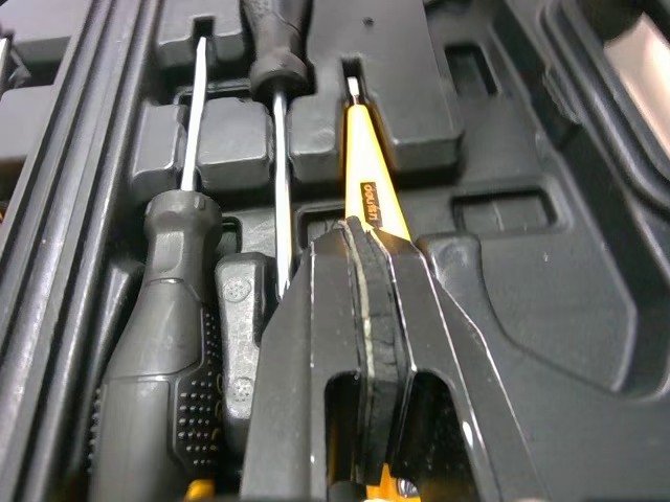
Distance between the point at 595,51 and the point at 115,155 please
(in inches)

Just about 6.1 inches.

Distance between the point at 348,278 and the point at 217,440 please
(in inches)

Just about 1.9 inches.

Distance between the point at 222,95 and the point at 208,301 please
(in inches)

Just about 3.2 inches.

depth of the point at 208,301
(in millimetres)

Somewhere near 101 millimetres.

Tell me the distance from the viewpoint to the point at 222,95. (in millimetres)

That's 146 millimetres.

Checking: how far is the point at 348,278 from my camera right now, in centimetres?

Estimated at 6.8 centimetres.

